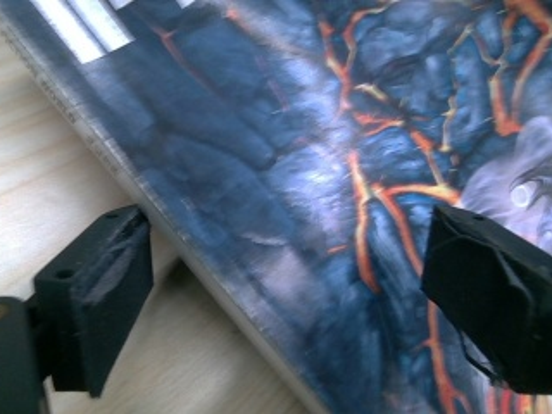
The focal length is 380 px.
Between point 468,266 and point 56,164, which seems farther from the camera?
point 56,164

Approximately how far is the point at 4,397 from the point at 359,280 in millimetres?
77

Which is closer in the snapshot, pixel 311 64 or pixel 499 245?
pixel 499 245

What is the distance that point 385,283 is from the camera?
0.326 feet

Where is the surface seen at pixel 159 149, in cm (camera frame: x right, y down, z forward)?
(-2.6, -1.3, 8.3)

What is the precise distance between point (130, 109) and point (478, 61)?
0.469 ft

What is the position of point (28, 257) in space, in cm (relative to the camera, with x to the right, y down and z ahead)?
(-6.9, 1.4, 10.0)

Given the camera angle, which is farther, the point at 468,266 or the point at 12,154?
the point at 12,154

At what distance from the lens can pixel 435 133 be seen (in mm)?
131

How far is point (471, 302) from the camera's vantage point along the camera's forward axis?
0.262 ft

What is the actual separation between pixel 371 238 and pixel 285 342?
0.124 ft

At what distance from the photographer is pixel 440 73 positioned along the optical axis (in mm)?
143

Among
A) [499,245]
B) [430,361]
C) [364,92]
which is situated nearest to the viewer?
[499,245]

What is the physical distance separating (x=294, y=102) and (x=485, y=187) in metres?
0.080

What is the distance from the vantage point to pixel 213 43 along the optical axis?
3.74 inches

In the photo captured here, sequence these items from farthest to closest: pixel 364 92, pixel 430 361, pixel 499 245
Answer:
pixel 364 92
pixel 430 361
pixel 499 245

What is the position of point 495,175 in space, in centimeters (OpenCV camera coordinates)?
(8.1, -1.2, 14.1)

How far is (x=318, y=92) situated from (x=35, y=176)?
0.089 m

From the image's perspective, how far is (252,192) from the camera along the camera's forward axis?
0.295ft

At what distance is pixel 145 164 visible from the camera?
0.081m

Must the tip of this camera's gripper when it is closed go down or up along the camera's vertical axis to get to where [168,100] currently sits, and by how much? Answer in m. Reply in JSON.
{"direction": "up", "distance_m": 0.033}

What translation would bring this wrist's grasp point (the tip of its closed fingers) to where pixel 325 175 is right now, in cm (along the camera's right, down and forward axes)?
(0.9, -1.6, -1.3)

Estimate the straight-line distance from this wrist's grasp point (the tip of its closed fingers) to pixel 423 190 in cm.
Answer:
4.3

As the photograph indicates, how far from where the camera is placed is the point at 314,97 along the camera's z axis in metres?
0.108

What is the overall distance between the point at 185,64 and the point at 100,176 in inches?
1.93

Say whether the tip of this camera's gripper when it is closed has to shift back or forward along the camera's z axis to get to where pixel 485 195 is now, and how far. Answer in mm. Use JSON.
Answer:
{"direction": "forward", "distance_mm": 20}

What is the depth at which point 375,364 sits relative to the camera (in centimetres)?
9.2
